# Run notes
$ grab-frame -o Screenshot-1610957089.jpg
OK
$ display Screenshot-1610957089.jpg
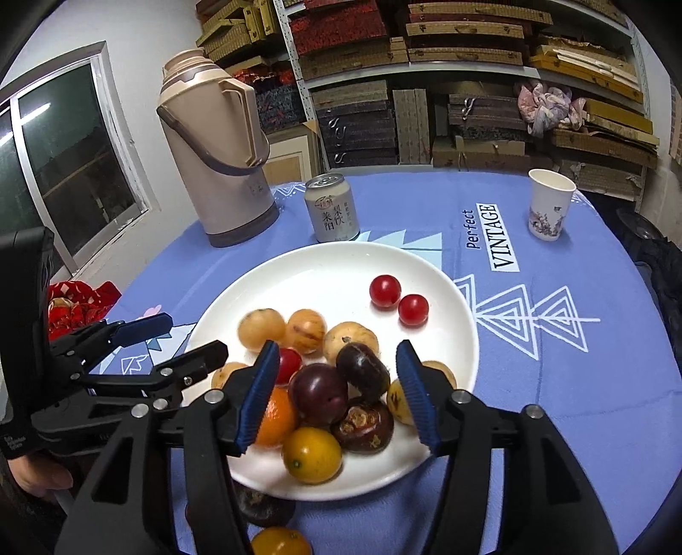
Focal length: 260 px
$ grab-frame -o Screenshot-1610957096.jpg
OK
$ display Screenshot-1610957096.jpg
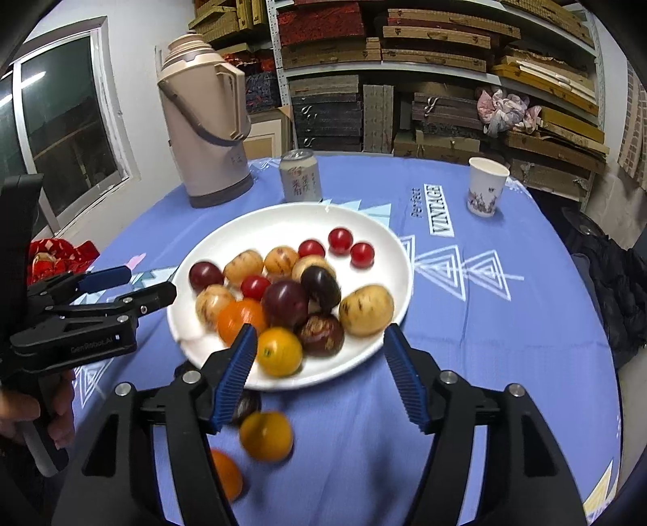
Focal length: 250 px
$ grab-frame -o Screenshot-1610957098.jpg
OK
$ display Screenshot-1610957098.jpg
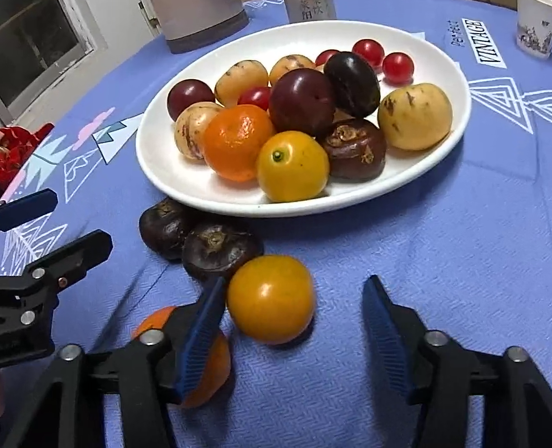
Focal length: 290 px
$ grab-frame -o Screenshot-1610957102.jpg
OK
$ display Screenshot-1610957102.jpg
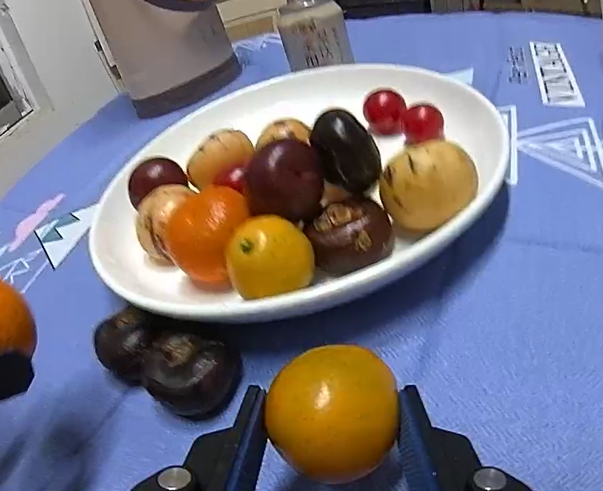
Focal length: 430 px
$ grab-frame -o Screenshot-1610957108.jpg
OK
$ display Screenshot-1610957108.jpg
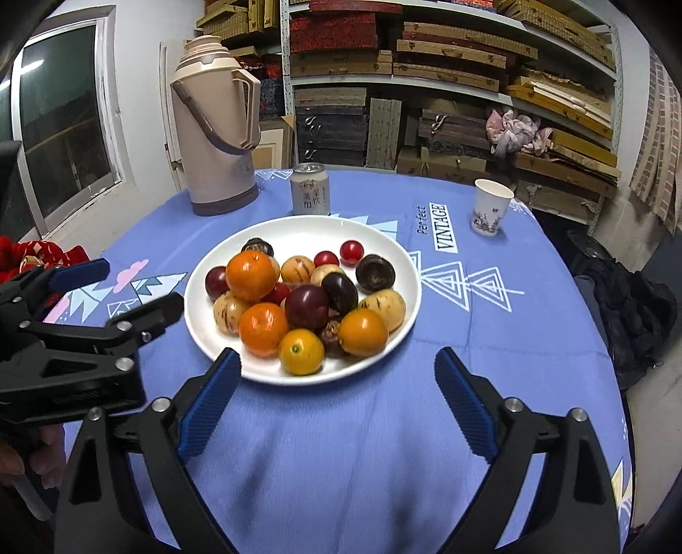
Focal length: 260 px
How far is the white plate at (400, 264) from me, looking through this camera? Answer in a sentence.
In this image, the depth of the white plate at (400, 264) is roughly 11.7 in.

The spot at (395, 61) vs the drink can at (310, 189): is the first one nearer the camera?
No

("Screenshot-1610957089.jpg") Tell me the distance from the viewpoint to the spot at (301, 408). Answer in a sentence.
From where the picture was taken, the spot at (301, 408) is about 5.6 in away.

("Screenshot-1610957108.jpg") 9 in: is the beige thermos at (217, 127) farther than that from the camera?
Yes

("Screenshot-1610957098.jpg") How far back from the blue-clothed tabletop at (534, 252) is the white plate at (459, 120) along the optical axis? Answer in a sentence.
The extra depth of the white plate at (459, 120) over the blue-clothed tabletop at (534, 252) is 0.9 in.

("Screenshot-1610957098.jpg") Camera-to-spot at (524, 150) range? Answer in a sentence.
From the lens, the spot at (524, 150) is about 5.8 in away.

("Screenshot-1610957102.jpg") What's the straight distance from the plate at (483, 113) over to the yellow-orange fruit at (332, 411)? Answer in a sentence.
Going straight from the plate at (483, 113) to the yellow-orange fruit at (332, 411) covers 8.1 in.

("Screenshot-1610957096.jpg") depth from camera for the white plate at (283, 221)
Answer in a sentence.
The range from the camera to the white plate at (283, 221) is 13.4 in.

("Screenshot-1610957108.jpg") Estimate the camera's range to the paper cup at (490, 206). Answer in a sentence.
Relative to the camera, the paper cup at (490, 206) sits at a depth of 14.3 in.

